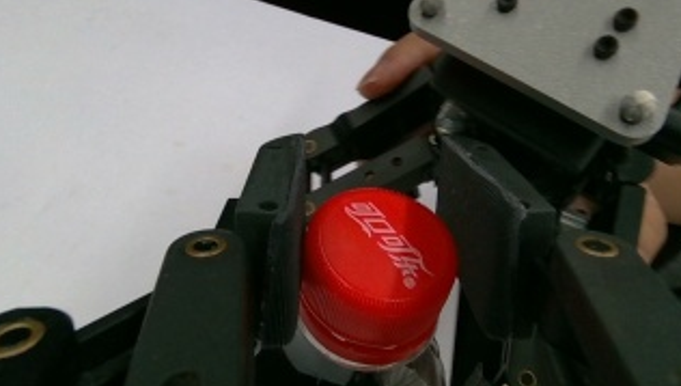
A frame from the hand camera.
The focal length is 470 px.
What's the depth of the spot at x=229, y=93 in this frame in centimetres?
40.1 centimeters
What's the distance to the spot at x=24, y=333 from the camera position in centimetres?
6.2 centimeters
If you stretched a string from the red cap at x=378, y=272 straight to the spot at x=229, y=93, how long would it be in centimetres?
34.3 centimeters
